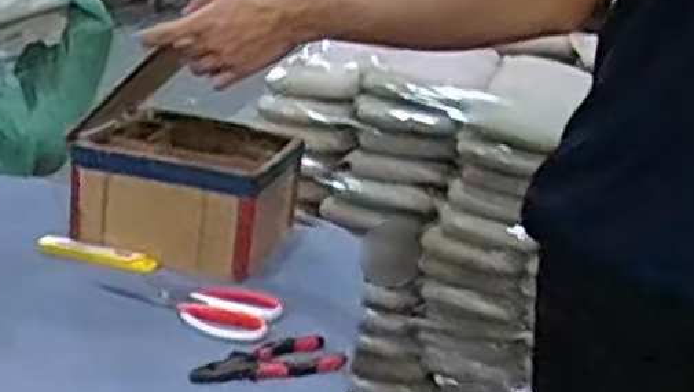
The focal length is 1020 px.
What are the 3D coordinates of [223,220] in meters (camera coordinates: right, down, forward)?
(-0.135, 0.027, 1.107)

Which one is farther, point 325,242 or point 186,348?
point 325,242

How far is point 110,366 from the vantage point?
0.882m

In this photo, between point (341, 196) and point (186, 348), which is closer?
point (186, 348)

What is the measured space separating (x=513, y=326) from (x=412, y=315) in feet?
0.763

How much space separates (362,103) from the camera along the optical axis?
6.680 ft

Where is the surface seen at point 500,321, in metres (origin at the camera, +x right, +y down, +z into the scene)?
(0.293, 0.238, 1.942)

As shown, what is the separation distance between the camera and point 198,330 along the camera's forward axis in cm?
96.7

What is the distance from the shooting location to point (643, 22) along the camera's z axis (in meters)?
0.990

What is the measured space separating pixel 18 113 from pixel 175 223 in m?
1.599

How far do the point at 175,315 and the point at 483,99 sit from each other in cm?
99.7

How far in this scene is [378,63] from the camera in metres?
1.990

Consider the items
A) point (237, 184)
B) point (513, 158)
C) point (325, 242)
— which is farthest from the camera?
point (513, 158)

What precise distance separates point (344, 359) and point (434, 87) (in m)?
1.025

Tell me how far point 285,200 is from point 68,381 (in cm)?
48.1

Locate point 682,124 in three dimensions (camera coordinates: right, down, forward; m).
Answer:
(0.361, -0.077, 1.103)

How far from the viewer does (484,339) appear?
197.4 cm

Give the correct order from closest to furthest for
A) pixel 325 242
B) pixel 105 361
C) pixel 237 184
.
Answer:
pixel 105 361 → pixel 237 184 → pixel 325 242

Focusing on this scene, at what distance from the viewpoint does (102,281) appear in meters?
1.064

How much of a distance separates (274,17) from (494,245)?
3.120 feet

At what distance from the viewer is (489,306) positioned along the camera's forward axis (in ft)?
6.426

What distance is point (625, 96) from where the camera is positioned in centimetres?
111.5
